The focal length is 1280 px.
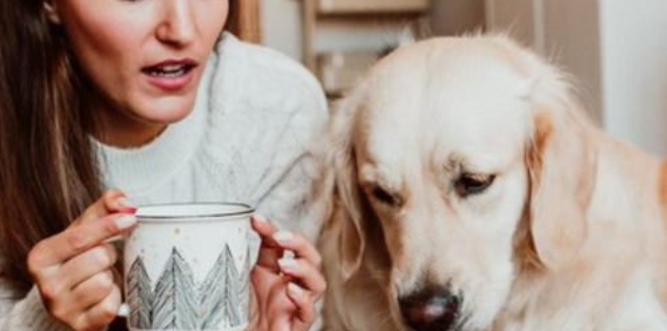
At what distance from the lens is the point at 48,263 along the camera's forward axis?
4.24 ft

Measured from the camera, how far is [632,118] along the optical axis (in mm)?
4394

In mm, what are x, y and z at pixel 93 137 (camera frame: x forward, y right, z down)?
(1731, -325, -38)

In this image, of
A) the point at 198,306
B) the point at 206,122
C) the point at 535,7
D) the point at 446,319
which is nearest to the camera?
the point at 198,306

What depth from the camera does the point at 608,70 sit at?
4366 millimetres

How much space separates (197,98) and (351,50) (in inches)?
197

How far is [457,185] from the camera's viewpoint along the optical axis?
158 cm

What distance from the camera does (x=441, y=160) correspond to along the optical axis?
1.56 meters

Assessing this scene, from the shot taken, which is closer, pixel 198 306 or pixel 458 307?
pixel 198 306

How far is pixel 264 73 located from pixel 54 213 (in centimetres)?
39

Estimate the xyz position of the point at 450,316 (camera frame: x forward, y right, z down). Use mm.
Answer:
(1505, 138, 179)

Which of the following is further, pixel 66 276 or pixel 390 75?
pixel 390 75

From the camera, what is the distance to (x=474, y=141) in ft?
5.18

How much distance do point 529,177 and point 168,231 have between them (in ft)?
2.08

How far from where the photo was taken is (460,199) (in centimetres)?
158

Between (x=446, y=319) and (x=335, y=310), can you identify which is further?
(x=335, y=310)

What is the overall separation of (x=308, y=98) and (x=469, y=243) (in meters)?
0.44

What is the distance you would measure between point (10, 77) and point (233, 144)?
314 mm

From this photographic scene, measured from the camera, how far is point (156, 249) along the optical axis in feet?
3.82

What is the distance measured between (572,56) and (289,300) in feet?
11.2

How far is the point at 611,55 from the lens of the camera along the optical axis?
4.38 meters

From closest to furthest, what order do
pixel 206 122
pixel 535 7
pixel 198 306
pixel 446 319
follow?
1. pixel 198 306
2. pixel 446 319
3. pixel 206 122
4. pixel 535 7

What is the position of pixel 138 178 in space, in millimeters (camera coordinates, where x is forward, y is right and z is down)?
(1741, -265, 18)
